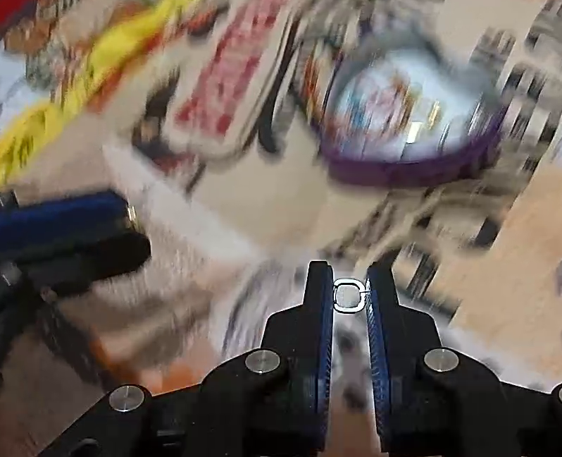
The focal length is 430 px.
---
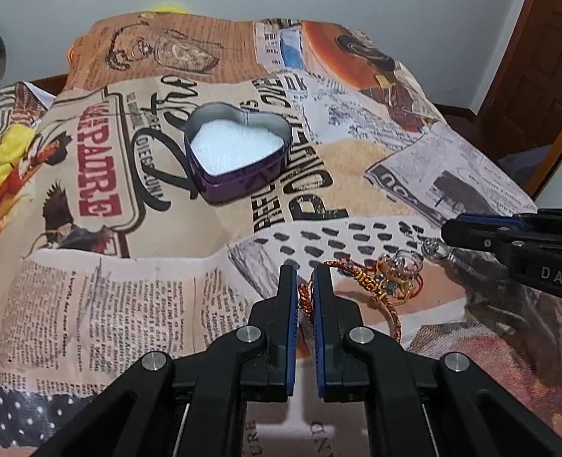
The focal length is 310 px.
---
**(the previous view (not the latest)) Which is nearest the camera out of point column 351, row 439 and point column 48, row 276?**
point column 48, row 276

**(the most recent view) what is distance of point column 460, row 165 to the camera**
roughly 13.6 inches

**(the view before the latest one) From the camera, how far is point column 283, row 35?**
roughly 11.9 inches

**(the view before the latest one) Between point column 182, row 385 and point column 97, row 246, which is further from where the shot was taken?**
point column 182, row 385

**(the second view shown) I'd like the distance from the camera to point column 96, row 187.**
roughly 9.4 inches

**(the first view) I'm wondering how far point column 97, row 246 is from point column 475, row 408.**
roughly 4.5 inches

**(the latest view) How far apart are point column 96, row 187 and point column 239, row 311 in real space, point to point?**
roughly 7.1 inches

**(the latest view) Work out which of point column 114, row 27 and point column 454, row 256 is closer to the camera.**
point column 454, row 256

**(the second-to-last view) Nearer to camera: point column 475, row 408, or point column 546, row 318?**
point column 475, row 408

